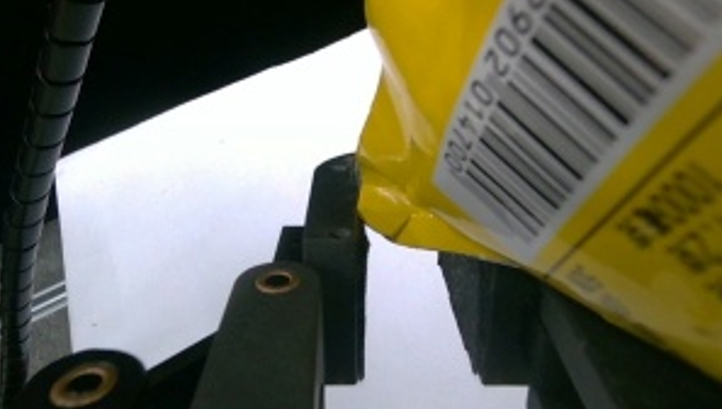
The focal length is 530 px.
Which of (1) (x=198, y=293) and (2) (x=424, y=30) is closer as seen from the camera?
(2) (x=424, y=30)

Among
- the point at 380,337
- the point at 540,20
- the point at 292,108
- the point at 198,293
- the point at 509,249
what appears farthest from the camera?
the point at 292,108

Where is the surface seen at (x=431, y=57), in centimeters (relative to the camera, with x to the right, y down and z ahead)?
(0.8, -1.7, 6.0)

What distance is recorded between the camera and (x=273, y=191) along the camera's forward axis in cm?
32.4

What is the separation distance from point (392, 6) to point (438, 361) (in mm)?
195

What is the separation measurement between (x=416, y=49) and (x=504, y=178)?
0.060ft

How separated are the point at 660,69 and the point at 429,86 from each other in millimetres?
26

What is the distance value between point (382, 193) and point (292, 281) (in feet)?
0.061

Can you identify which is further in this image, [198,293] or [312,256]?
[198,293]

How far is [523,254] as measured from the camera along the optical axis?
6.7 centimetres

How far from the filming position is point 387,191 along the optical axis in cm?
8.0

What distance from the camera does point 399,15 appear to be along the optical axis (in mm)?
61

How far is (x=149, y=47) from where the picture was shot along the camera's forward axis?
0.873 m

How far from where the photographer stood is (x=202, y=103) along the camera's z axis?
0.404m

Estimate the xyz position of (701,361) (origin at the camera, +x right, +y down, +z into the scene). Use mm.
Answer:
(36, 17, 57)

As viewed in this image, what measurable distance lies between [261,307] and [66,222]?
324mm

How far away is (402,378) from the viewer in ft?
0.752

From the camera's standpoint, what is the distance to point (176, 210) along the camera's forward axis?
1.080ft

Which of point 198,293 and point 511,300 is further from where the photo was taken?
point 198,293

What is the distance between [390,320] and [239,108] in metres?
0.215

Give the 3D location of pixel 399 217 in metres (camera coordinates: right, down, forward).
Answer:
(0.006, 0.002, 0.079)

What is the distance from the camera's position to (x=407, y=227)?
7.9 centimetres

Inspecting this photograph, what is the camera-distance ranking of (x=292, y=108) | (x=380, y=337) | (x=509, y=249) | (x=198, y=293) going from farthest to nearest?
(x=292, y=108) > (x=198, y=293) > (x=380, y=337) > (x=509, y=249)
